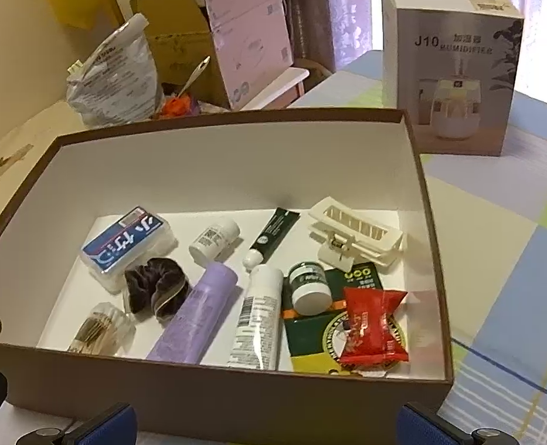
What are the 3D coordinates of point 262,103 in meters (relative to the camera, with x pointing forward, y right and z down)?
(1.310, -0.030, -0.364)

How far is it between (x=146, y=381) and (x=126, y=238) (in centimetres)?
21.1

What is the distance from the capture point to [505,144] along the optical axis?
49.3 centimetres

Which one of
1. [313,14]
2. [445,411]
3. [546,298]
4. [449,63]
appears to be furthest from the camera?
[313,14]

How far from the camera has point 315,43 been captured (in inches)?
70.76

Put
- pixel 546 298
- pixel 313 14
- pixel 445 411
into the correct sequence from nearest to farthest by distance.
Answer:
pixel 445 411 < pixel 546 298 < pixel 313 14

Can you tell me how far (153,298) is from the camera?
355 millimetres

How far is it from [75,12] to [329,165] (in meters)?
1.343

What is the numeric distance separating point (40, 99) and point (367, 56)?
4.261 ft

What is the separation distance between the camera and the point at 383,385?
189 mm

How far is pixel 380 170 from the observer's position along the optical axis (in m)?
0.398

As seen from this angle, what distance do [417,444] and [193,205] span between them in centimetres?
38.3

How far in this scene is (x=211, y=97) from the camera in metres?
1.233

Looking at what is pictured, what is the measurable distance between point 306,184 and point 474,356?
21.9 cm

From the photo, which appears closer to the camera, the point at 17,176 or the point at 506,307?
the point at 506,307

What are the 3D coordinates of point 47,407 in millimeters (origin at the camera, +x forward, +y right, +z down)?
(296, -183, 141)

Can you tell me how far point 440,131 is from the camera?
0.465m

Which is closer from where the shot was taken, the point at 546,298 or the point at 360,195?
the point at 546,298

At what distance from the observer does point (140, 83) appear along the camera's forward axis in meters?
1.118

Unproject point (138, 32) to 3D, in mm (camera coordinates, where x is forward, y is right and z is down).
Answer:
(1035, -341, -507)

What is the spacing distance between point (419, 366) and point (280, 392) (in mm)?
107

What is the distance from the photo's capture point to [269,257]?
0.406m

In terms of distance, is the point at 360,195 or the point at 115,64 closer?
the point at 360,195
